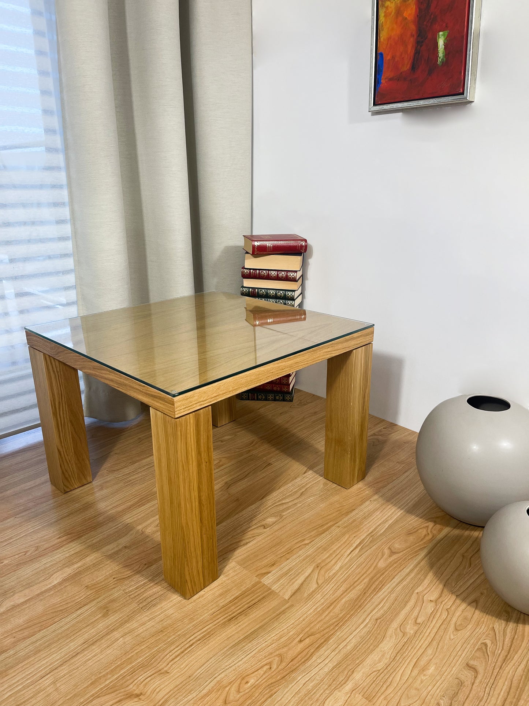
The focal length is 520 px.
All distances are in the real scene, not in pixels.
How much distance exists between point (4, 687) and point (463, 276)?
4.84 ft

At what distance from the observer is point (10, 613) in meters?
1.06

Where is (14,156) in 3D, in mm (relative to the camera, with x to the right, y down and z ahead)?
(-783, -615, 1626)

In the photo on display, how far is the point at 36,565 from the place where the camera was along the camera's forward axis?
119 centimetres

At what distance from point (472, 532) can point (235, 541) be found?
22.8 inches

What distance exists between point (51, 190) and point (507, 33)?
4.65 feet

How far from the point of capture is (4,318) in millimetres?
1709

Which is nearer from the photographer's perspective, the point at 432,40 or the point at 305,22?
the point at 432,40

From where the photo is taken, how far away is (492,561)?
3.32ft

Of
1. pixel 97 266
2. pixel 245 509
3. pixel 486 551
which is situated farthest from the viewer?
pixel 97 266

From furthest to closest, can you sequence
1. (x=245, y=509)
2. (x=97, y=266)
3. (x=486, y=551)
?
1. (x=97, y=266)
2. (x=245, y=509)
3. (x=486, y=551)

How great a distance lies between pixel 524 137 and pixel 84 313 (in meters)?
1.42

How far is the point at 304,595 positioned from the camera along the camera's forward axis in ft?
3.59

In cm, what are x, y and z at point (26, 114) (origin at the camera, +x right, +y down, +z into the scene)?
(-75, -75, 163)

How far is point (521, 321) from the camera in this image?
146 centimetres

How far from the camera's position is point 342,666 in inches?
36.7

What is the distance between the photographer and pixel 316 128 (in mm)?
1811

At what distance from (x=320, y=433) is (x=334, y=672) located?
897 millimetres

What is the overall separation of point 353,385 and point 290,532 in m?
0.40

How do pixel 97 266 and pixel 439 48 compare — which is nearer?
pixel 439 48

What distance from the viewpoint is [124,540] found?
1.27 meters

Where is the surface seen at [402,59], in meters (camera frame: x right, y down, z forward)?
(0.40, -0.84, 1.48)

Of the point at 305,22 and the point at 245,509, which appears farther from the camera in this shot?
the point at 305,22
